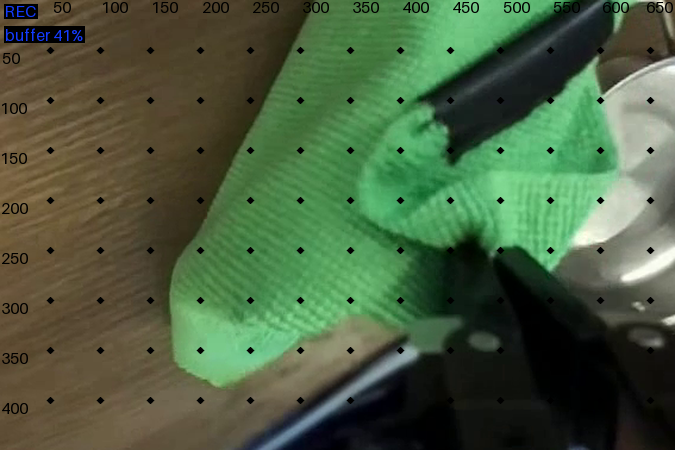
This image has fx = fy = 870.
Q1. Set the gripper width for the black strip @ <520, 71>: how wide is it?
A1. about 14mm

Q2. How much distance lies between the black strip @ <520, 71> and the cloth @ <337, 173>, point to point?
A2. about 40mm

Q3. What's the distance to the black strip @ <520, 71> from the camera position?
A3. about 167mm

